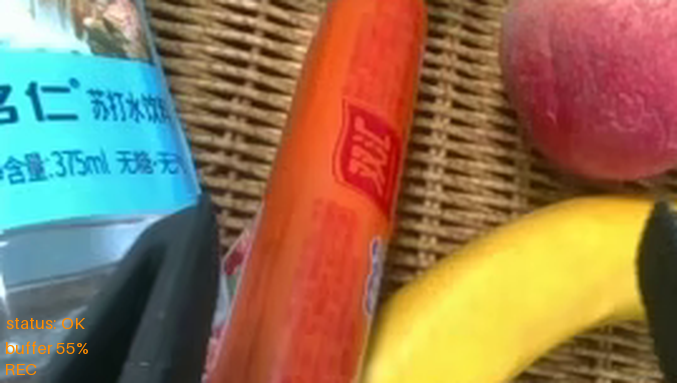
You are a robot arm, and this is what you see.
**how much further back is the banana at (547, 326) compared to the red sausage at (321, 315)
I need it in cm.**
by 3.3cm

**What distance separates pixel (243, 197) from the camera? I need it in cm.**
21.7cm, roughly.

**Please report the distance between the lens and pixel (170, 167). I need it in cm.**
Approximately 16.1cm.

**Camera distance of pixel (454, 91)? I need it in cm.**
24.6cm or so.

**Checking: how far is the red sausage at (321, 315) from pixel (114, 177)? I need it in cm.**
About 4.6cm, straight-line.

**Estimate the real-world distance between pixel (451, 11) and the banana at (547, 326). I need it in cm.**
~10.9cm

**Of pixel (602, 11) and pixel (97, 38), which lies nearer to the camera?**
The nearer one is pixel (97, 38).

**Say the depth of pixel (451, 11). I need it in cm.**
It's about 25.5cm away.

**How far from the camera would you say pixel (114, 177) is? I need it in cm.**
Somewhere near 14.9cm.

